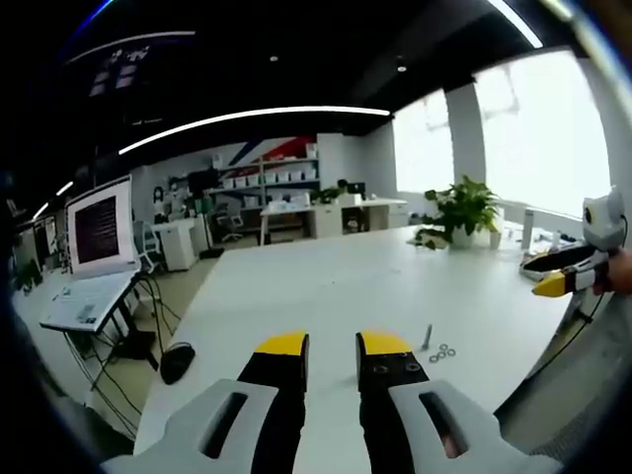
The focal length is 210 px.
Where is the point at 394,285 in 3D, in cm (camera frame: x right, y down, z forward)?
(20.4, 14.4, 63.3)

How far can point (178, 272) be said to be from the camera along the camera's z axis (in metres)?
2.872

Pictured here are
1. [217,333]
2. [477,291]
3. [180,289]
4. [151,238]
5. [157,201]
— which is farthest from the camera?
[157,201]

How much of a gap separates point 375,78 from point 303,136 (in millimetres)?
2965

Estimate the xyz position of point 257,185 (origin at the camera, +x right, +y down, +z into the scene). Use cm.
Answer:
(-190.5, -144.8, 508.0)

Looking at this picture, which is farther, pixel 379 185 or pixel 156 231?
pixel 379 185

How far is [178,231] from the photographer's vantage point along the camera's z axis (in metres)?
2.688

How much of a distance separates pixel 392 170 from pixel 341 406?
4.730m

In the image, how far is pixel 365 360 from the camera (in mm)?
82

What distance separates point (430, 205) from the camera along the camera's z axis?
3372 mm

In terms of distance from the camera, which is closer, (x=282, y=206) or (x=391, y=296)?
(x=391, y=296)

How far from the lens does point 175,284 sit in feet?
7.879

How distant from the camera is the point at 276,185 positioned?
206.43 inches

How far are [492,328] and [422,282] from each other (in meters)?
0.299

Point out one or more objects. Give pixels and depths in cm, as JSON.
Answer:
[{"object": "table", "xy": [326, 281], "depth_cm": 70.5}, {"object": "upright stud", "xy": [428, 336], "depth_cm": 34.3}]

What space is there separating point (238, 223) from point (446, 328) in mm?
4842

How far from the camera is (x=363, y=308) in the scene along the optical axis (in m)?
0.530

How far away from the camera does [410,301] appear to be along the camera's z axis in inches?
21.02
